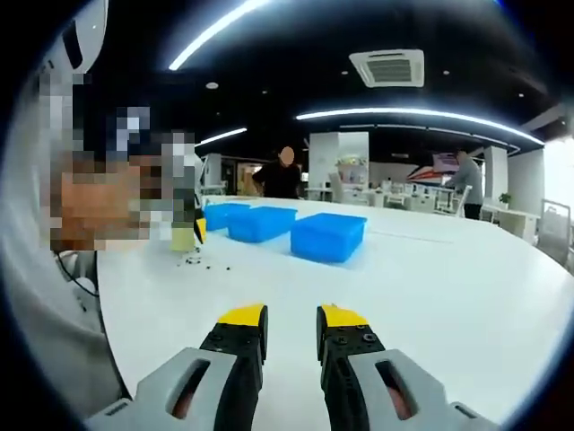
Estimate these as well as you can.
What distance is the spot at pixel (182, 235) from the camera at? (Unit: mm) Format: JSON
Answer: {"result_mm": 307}
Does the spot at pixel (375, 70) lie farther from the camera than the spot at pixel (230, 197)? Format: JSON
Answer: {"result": true}
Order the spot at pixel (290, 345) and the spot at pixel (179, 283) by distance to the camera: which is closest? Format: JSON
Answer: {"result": "spot at pixel (290, 345)"}
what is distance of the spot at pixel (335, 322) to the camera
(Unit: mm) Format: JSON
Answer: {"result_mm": 86}
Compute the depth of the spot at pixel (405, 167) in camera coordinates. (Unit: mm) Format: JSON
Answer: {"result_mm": 4352}
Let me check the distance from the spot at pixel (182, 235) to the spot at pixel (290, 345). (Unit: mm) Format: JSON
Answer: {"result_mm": 275}
